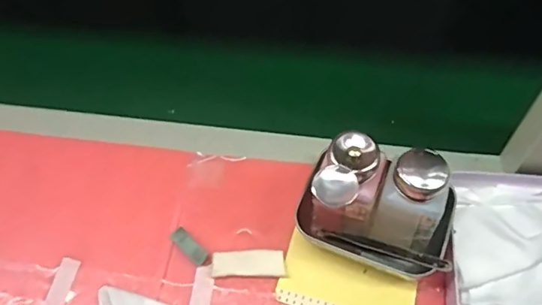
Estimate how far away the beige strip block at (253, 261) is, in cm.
46.3
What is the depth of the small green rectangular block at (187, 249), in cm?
47.5
